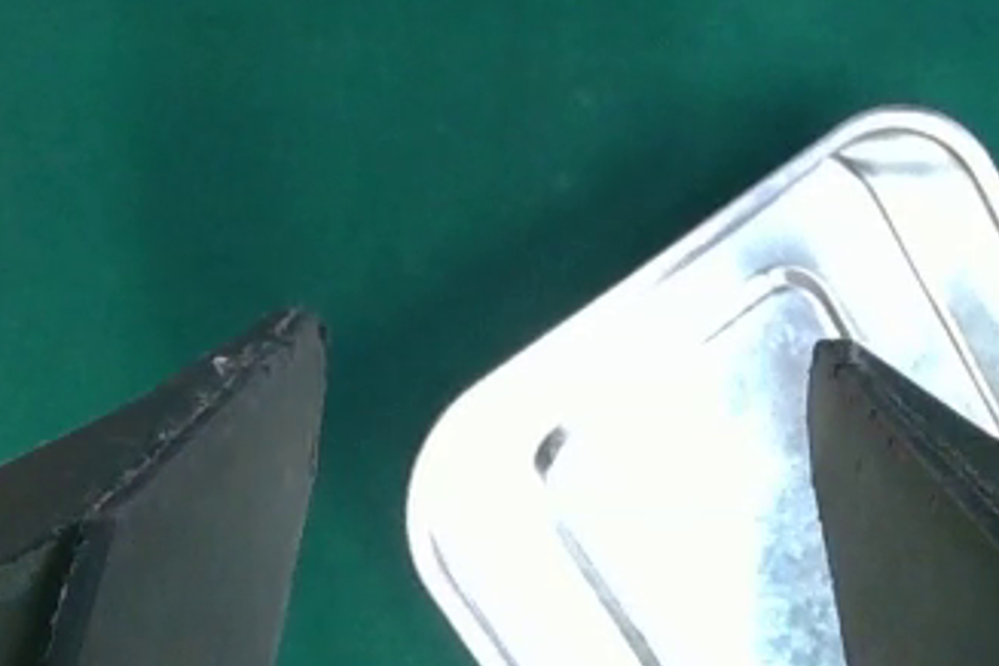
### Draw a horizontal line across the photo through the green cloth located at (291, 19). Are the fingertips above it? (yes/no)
no

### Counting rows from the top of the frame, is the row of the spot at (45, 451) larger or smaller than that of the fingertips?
larger

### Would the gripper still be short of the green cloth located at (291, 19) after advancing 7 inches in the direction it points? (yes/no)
no

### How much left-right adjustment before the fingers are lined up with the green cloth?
2.5 inches to the left

